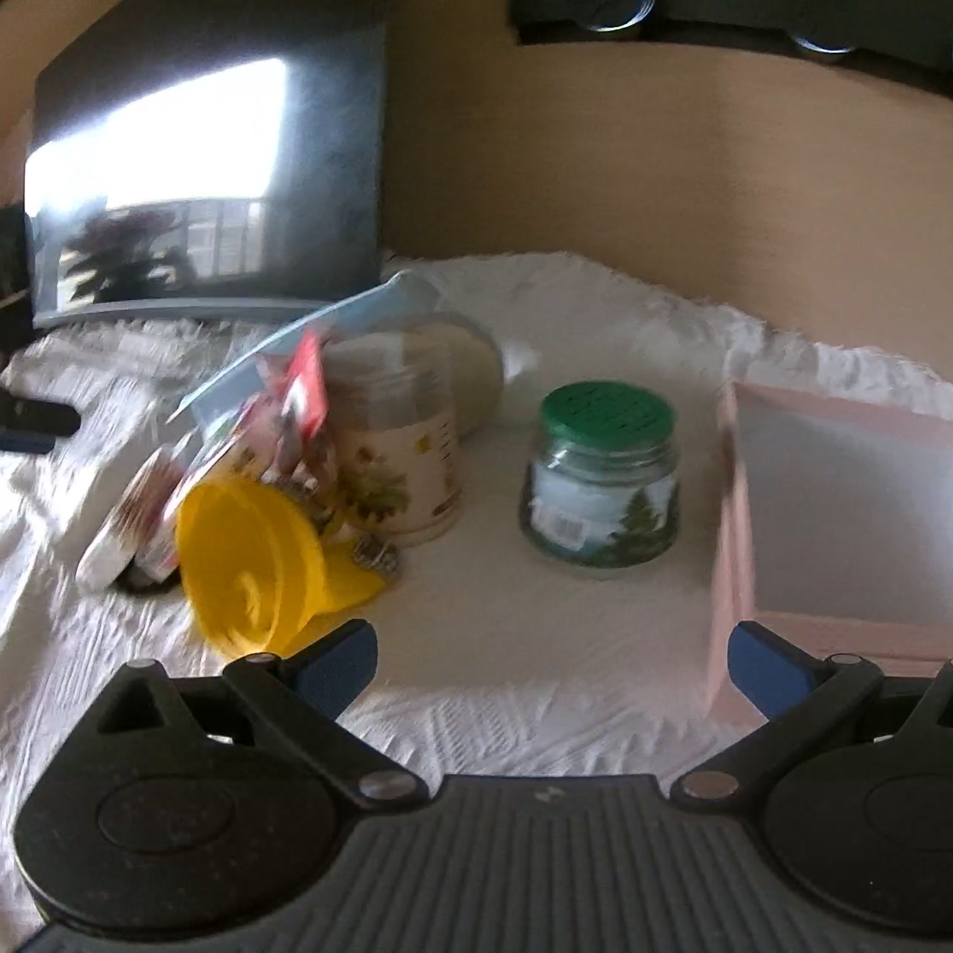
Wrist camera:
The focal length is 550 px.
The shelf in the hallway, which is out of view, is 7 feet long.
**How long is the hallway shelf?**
The hallway shelf is 7 feet long.

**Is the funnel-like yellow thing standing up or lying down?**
Lying on its side

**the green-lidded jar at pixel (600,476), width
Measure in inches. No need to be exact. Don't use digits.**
three inches

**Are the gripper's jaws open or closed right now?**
Open

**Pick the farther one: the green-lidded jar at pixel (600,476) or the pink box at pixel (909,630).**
the green-lidded jar

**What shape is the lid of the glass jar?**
Round

